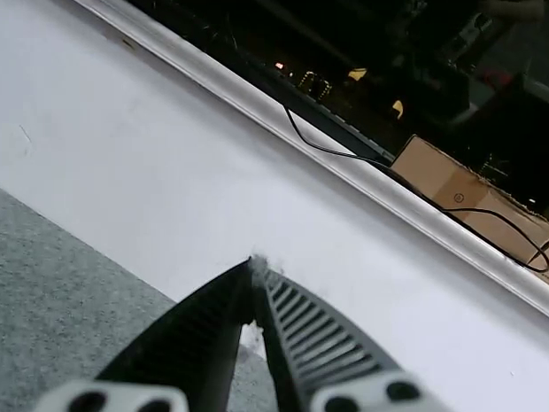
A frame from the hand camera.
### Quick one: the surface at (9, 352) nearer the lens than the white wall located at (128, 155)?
yes

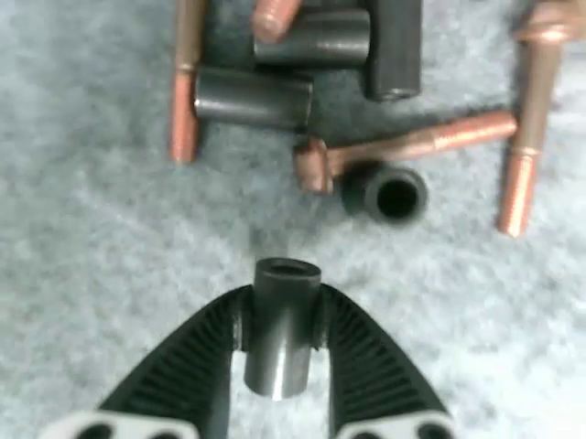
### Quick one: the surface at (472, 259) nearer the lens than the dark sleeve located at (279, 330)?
no

